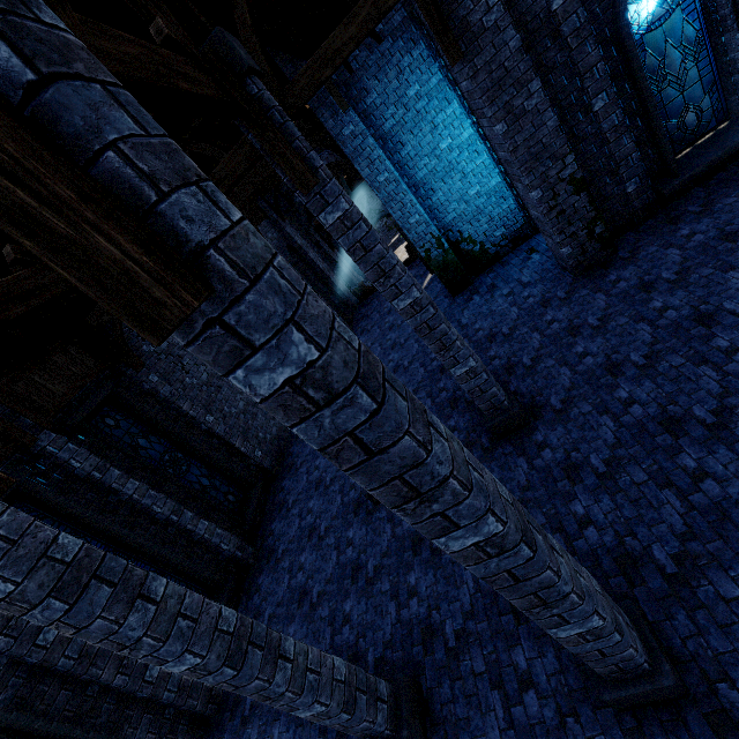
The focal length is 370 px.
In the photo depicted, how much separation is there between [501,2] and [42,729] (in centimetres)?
1377

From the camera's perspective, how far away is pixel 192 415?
1090cm

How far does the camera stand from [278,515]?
35.0 feet

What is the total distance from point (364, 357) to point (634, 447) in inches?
213

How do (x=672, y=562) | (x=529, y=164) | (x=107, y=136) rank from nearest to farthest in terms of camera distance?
(x=107, y=136), (x=672, y=562), (x=529, y=164)

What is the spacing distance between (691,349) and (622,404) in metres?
1.34

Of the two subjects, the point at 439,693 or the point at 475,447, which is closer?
the point at 439,693

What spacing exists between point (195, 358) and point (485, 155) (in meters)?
11.0

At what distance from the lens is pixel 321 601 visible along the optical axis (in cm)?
745

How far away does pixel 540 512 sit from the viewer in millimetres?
5719

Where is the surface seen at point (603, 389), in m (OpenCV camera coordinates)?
(4.07, 0.35, 6.43)

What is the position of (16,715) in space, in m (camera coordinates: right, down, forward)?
(-5.20, 5.10, 5.45)

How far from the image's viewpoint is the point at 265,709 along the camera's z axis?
21.7ft

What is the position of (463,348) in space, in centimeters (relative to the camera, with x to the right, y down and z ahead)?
(158, -36, 619)

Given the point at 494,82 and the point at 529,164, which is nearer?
the point at 494,82

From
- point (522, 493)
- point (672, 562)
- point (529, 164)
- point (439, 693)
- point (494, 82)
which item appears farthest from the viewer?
point (529, 164)

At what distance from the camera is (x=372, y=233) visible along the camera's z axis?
17.1ft

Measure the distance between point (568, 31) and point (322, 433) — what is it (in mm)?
9119

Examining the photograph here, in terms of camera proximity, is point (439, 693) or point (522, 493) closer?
point (439, 693)

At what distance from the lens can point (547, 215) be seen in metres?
8.14

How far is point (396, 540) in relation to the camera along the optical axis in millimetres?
7211

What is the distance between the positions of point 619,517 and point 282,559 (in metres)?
7.49

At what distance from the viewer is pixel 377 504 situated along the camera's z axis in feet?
26.8
